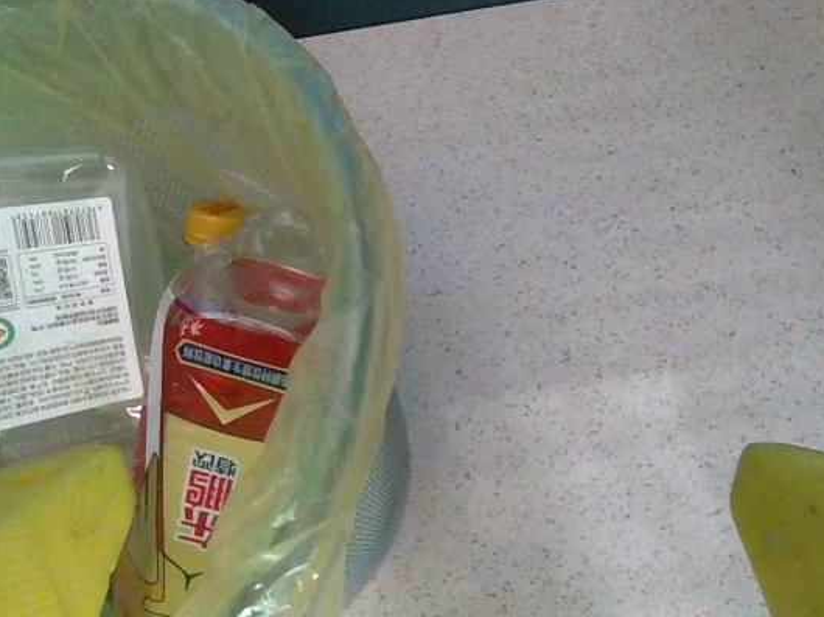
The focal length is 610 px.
Query: A person stands in front of the camera, facing it. Which of their hands, left or right, is nearer to the orange cap @ (x=212, y=219)?
Result: Right.
Query: Bucketing x into two bins where bin 0 is the left half, which does the orange cap @ (x=212, y=219) fall in, column 1 or column 0?
Result: Column 0.
